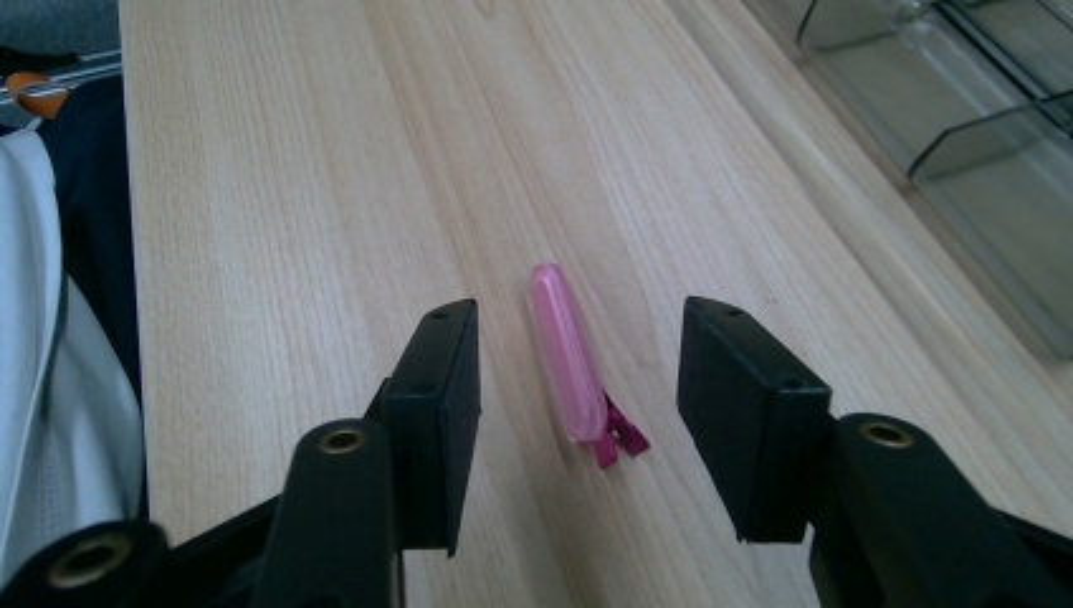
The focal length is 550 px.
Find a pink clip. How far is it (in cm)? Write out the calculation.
Location: (593, 421)
Edge pixels: (529, 284), (616, 456)
Apparent size = √((616 − 529)² + (456 − 284)²) = 193 px
True size ≈ 4.8 cm
Distance = focal length × true size / apparent size = 550 × 4.8 / 193 = 13.7 cm
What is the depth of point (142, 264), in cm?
15.0
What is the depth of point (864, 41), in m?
0.190
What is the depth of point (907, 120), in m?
0.176
